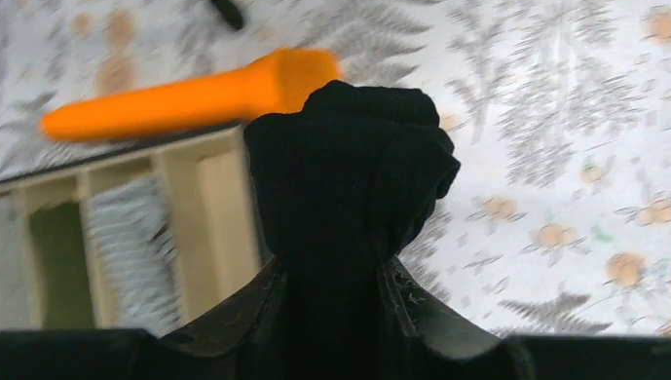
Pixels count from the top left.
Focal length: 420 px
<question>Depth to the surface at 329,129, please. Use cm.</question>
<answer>~12.1 centimeters</answer>
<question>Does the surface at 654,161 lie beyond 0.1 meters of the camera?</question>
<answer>Yes</answer>
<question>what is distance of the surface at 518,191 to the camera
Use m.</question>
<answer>~0.250 meters</answer>
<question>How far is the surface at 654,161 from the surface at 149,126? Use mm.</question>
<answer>~315 millimeters</answer>
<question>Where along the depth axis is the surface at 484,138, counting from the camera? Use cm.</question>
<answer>~25.7 centimeters</answer>
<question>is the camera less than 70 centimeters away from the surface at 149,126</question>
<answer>Yes</answer>
